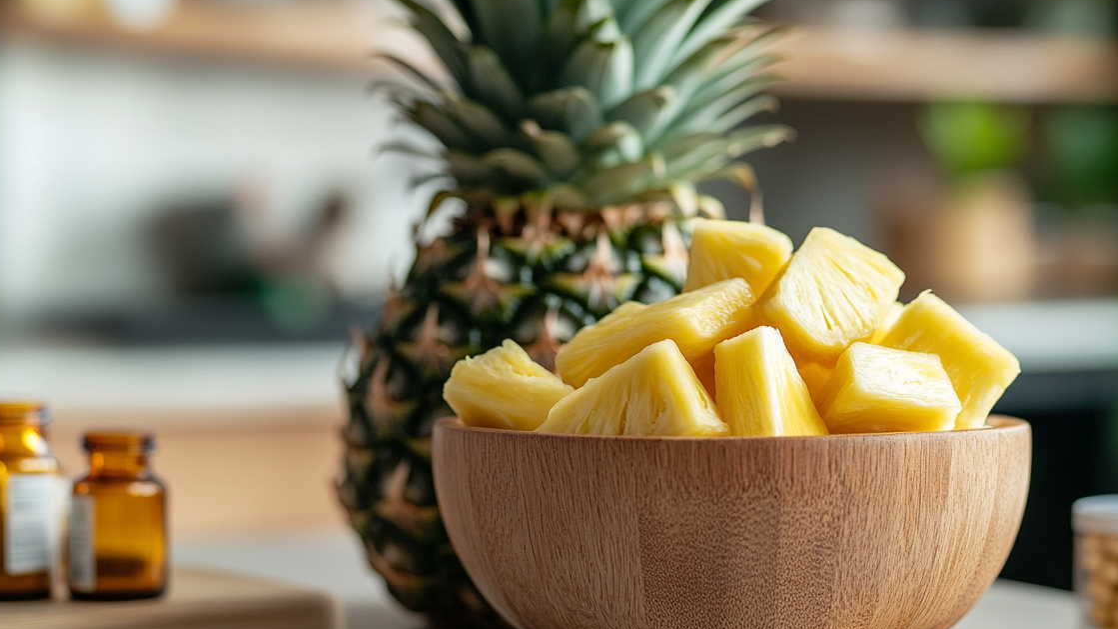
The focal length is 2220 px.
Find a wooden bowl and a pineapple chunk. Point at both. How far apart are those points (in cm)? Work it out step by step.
Wooden bowl: pixel (729, 548), depth ≈ 50.7 cm
Pineapple chunk: pixel (658, 325), depth ≈ 52.7 cm
Difference in the image plane ≈ 5.4 cm
Depth difference = 52.7 − 50.7 = 2.0 cm
Distance = √(difference in the image plane² + depth difference²) = √(5.4² + 2.0²) = 5.8 cm
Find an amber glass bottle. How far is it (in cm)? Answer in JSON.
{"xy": [13, 506], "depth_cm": 59.6}
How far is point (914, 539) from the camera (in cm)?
51.7
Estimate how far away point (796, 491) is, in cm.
50.4
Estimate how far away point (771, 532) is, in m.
0.506
